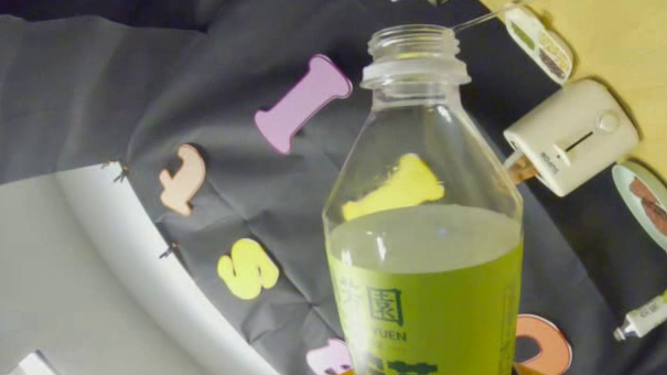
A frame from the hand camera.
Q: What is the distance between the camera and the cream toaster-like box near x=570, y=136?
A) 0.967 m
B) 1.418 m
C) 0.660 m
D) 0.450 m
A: D) 0.450 m
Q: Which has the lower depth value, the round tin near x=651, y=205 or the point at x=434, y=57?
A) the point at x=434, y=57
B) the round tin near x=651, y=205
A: A) the point at x=434, y=57
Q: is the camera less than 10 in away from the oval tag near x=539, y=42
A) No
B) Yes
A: A) No
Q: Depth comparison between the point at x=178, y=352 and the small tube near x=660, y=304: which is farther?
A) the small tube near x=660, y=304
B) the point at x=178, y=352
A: B) the point at x=178, y=352
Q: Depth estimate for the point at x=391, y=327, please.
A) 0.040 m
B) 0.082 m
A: B) 0.082 m
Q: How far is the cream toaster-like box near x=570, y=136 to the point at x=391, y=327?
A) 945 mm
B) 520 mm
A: B) 520 mm
